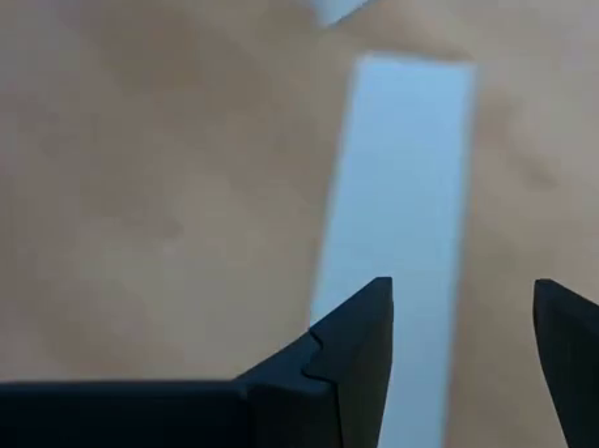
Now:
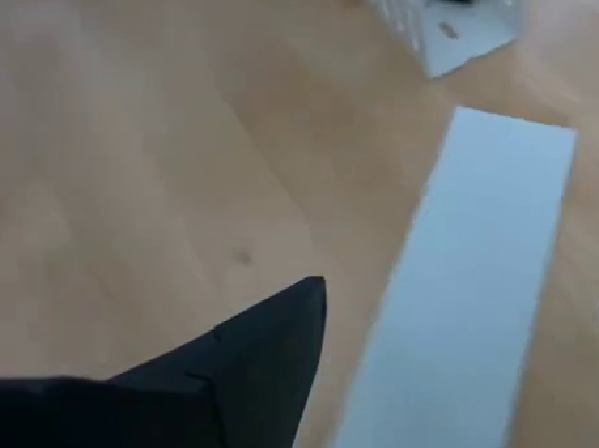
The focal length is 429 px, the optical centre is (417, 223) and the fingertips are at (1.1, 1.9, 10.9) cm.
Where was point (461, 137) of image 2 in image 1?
[370, 88]
